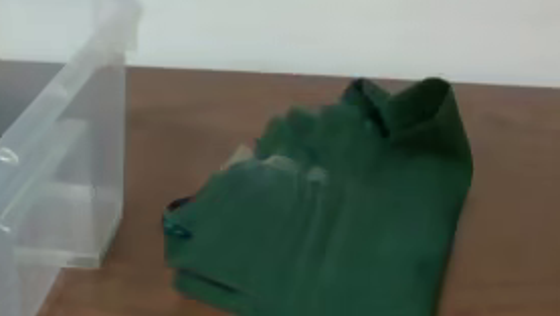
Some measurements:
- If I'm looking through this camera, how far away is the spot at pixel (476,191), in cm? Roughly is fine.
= 46
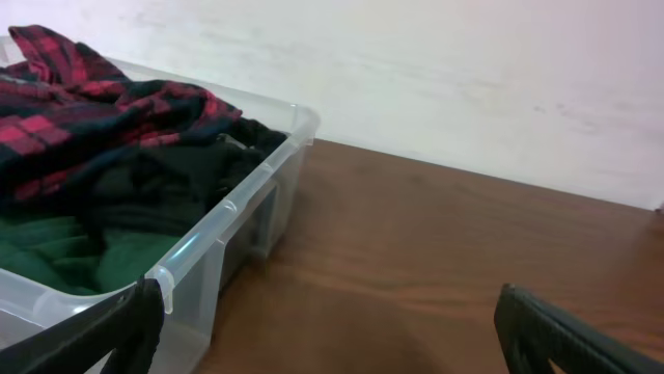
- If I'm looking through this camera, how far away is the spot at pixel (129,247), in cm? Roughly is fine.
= 21
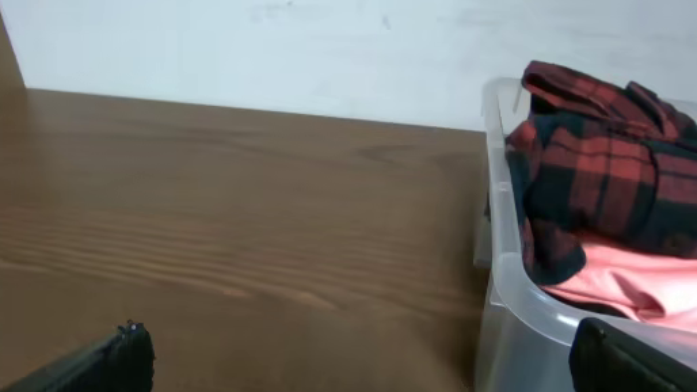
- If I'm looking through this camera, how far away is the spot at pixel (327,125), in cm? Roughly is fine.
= 60
